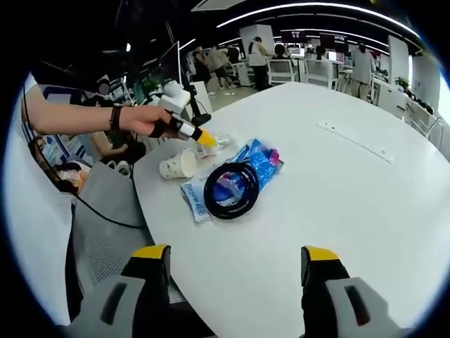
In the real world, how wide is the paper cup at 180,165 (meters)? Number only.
0.059
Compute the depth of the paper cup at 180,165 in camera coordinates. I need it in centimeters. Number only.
33.5
